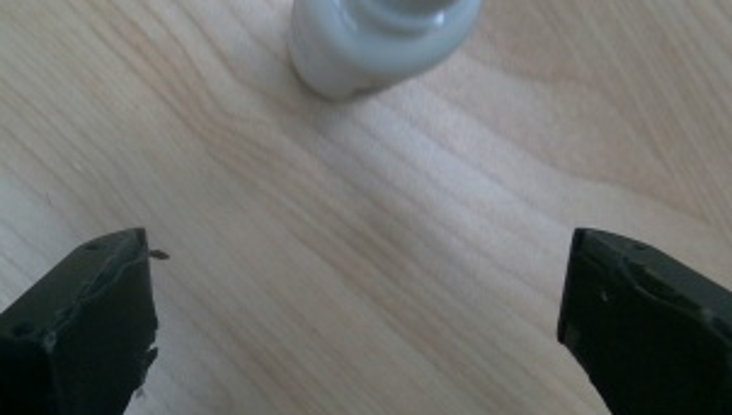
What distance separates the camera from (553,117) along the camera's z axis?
0.15 metres

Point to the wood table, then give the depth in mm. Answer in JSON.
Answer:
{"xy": [44, 120], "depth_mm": 122}

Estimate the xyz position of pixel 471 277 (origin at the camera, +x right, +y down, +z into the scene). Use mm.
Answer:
(29, 20, 149)

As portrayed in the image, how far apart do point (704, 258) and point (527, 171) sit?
6.2cm

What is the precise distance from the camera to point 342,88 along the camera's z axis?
0.12 metres

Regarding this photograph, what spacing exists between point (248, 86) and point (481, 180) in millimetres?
66

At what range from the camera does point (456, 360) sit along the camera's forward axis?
0.15m

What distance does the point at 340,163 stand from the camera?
0.14 m

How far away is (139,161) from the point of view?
12.8 cm

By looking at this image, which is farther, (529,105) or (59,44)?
(529,105)

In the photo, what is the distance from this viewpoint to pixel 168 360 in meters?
0.13

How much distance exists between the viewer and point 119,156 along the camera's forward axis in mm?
127

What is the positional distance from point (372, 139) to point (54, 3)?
3.30 inches

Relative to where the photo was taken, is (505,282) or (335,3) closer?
(335,3)

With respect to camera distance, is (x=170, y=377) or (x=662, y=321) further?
(x=170, y=377)

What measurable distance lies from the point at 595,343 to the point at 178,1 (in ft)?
0.38

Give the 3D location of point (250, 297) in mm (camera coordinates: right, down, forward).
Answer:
(-31, 24, 137)

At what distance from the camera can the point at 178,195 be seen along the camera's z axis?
0.428 feet
